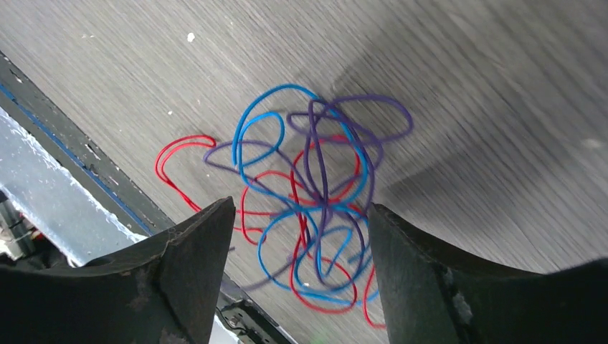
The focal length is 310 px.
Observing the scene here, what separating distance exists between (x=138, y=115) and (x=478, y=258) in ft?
0.757

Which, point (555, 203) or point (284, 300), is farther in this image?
point (284, 300)

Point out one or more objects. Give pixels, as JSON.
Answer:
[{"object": "cables", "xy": [315, 158]}]

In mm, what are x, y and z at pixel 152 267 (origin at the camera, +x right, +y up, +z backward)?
(-36, -22, -71)

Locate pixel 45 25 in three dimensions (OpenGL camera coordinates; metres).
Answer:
(-0.186, 0.106, -0.220)

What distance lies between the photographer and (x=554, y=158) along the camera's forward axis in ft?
0.354

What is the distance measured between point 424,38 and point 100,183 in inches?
13.99

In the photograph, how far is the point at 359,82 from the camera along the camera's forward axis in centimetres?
12.8

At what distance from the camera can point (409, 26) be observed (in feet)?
0.353

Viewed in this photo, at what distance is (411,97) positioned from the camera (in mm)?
121

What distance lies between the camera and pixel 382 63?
0.391 ft

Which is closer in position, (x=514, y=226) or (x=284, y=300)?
(x=514, y=226)

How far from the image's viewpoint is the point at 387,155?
0.141 m

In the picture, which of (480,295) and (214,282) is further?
(214,282)

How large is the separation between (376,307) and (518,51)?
0.578 ft

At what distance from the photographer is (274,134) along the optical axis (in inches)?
6.62

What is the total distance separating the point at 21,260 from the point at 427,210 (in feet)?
3.535

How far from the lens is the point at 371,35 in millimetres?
115
